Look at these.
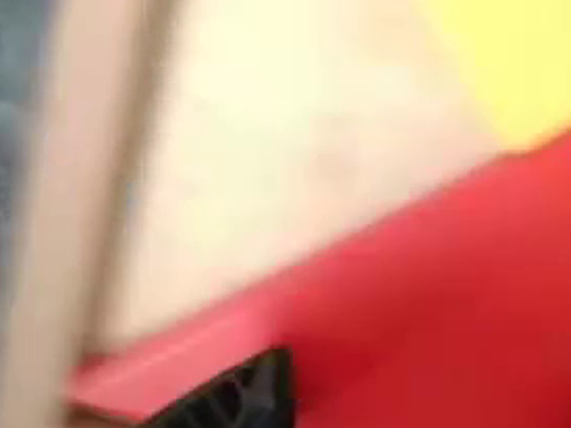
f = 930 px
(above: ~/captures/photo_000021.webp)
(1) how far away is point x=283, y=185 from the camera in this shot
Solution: 124 mm
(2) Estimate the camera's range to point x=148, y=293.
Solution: 131 mm
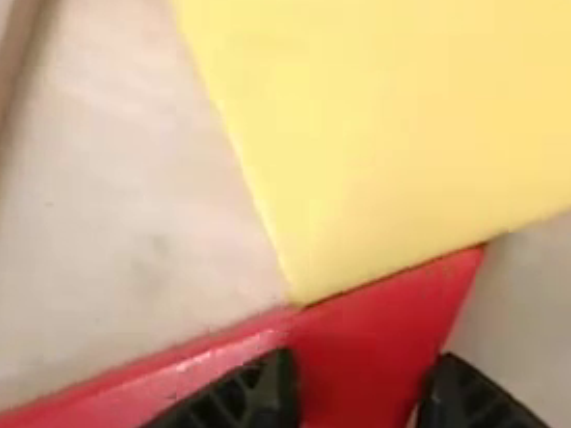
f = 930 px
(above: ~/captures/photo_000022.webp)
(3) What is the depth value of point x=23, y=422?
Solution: 143 mm
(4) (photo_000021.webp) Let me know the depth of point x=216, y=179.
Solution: 126 mm
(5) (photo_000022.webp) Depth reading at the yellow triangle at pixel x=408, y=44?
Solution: 121 mm
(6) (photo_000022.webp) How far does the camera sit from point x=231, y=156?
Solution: 133 mm
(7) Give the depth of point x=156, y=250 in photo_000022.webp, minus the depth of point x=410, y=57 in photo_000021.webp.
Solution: 21 mm
